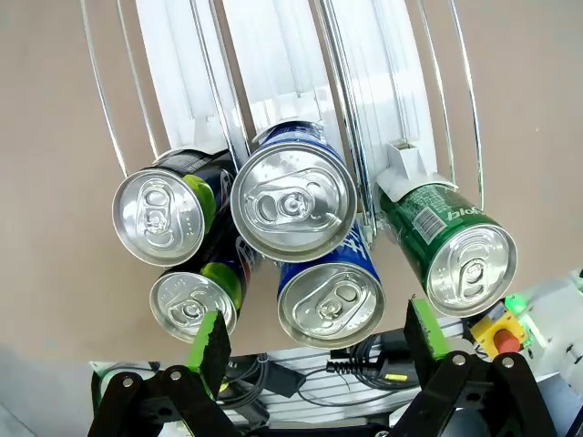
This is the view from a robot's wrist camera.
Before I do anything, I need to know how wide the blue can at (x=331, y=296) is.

5 centimeters or so.

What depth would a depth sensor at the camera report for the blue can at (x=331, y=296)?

Estimated at 15 centimeters.

